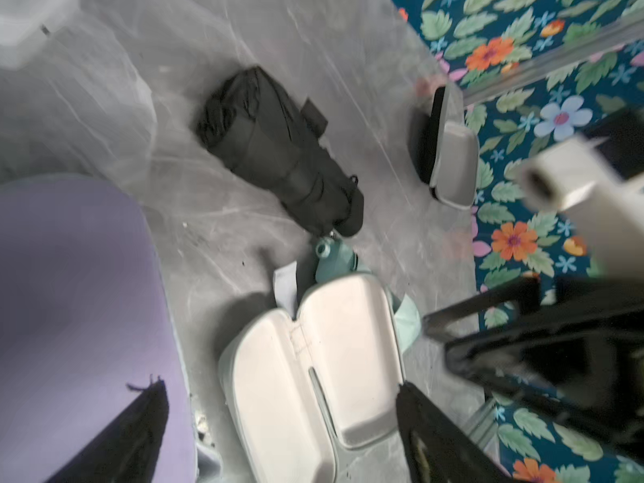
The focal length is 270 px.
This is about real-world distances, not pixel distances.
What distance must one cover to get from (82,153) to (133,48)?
0.264ft

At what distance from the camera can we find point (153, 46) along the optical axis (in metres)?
0.180

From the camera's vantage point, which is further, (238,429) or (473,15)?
(473,15)

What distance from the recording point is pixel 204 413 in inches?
7.28

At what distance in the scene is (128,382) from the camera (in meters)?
0.120

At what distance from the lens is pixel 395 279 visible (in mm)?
410

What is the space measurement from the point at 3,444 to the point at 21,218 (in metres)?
0.082

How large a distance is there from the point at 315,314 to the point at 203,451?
5.16 inches

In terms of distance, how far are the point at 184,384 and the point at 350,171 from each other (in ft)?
0.927

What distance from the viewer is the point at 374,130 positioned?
0.404 m

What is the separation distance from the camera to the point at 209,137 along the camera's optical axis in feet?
0.609

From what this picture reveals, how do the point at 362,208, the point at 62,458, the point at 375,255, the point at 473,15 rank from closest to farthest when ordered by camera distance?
the point at 62,458 < the point at 362,208 < the point at 375,255 < the point at 473,15

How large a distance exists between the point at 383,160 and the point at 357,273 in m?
0.213

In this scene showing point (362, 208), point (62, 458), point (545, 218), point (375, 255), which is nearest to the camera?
point (62, 458)

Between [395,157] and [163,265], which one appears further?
[395,157]

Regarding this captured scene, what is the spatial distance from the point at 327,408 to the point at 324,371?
0.036 meters

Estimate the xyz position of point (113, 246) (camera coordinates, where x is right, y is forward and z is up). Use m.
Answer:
(-0.103, 0.121, -0.002)

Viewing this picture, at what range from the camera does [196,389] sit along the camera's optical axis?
182mm

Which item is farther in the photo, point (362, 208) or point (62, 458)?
point (362, 208)

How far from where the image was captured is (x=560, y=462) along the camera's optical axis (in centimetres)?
65.1

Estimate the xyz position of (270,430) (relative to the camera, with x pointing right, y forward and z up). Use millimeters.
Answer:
(-45, 223, -149)

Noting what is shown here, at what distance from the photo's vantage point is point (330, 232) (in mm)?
273

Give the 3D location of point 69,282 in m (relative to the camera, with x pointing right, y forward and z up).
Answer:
(-0.114, 0.107, -0.017)
